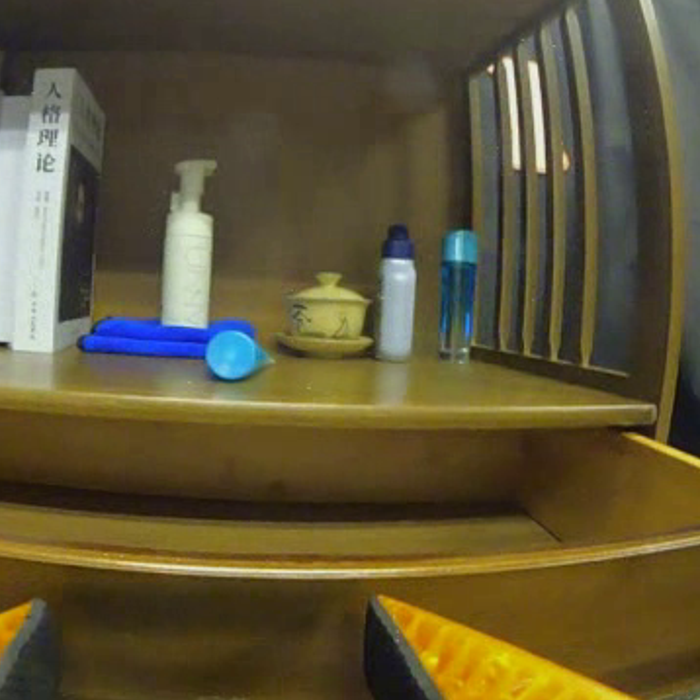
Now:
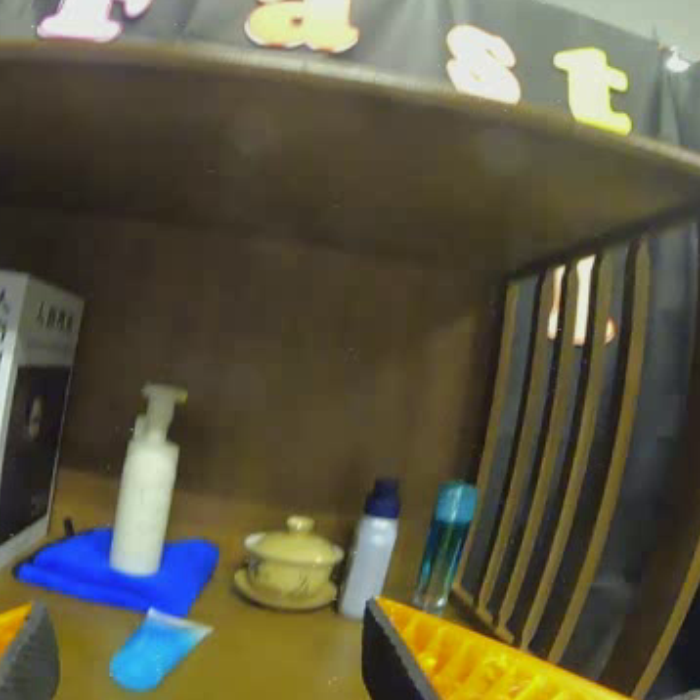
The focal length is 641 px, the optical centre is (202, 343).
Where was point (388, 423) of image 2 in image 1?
[385, 199]
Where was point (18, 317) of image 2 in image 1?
[69, 102]
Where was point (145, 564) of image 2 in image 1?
[196, 321]
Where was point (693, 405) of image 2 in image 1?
[631, 91]
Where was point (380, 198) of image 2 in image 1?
out of view
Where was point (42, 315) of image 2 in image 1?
[83, 109]
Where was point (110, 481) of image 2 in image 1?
[147, 268]
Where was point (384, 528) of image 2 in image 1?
[404, 267]
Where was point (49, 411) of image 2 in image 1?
[89, 207]
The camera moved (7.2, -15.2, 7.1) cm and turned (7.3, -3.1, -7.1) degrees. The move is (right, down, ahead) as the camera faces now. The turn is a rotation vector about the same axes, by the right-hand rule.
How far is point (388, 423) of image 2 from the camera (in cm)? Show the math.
In image 1: (385, 199)
Lens distortion: too large to triangulate
Depth by eye ≈ 59.9 cm
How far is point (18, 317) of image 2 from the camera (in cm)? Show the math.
In image 1: (69, 102)
Lens distortion: too large to triangulate
Depth by eye ≈ 43.9 cm
